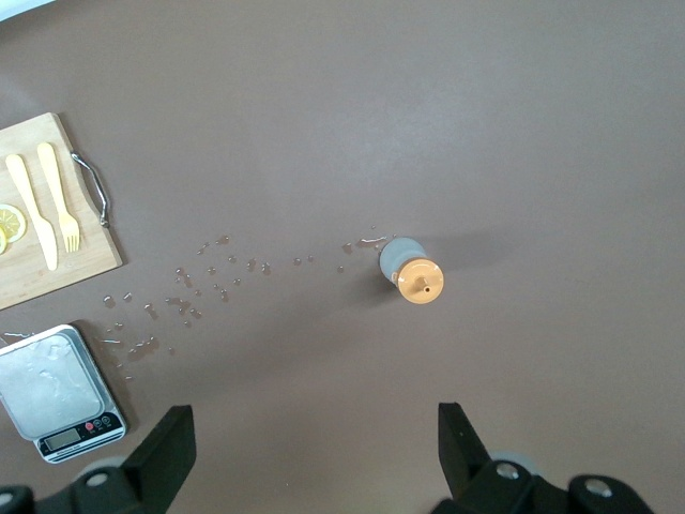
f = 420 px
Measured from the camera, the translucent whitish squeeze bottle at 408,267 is 47.8 cm away.
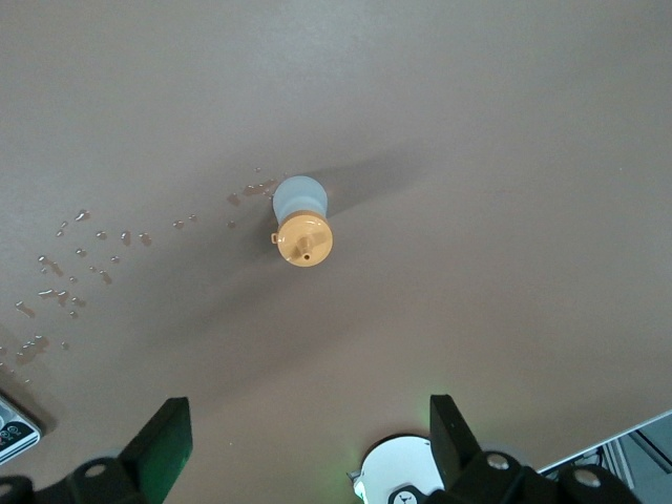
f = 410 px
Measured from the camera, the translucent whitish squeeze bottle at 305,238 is 38.9 cm away.
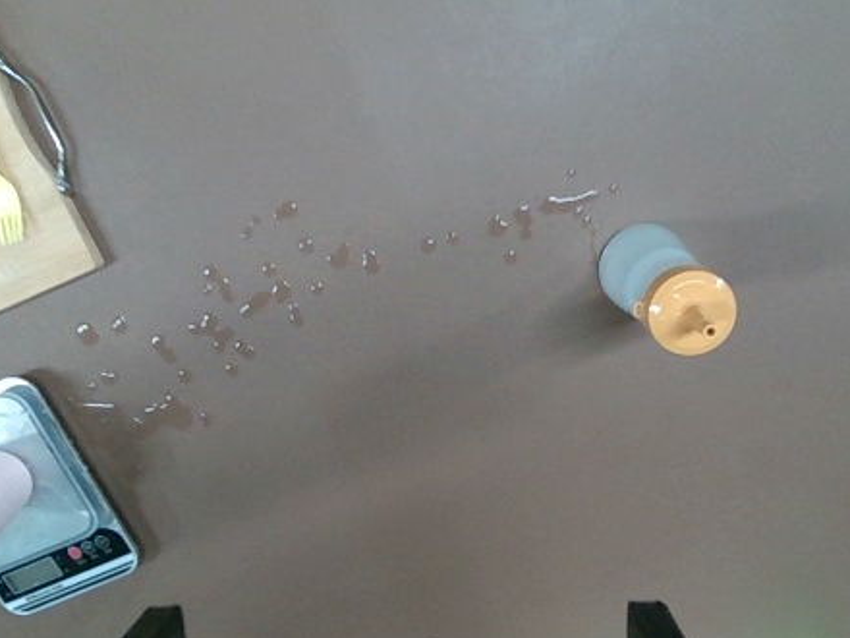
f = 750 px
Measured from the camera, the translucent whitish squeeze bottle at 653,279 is 47.4 cm away.
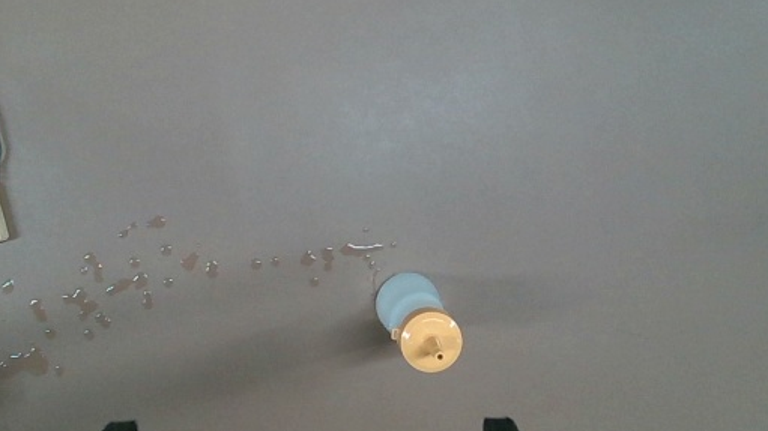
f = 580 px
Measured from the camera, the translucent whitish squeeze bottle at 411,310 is 52.5 cm away.
